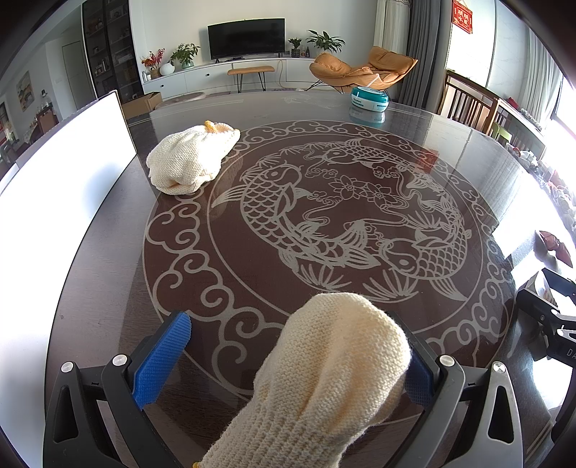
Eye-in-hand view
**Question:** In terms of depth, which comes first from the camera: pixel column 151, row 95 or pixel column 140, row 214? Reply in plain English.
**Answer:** The closer one is pixel column 140, row 214.

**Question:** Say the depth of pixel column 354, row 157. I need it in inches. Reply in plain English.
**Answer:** It's about 8.3 inches away.

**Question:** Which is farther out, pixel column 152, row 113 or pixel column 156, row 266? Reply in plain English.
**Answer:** Pixel column 152, row 113, it's more distant.

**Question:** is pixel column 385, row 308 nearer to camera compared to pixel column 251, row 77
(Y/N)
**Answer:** Y

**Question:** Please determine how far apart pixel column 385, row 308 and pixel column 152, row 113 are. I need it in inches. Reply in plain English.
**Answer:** Around 21.2 inches, point to point.

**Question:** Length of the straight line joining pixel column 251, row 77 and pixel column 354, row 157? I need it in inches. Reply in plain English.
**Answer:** Looks like 102.0 inches.

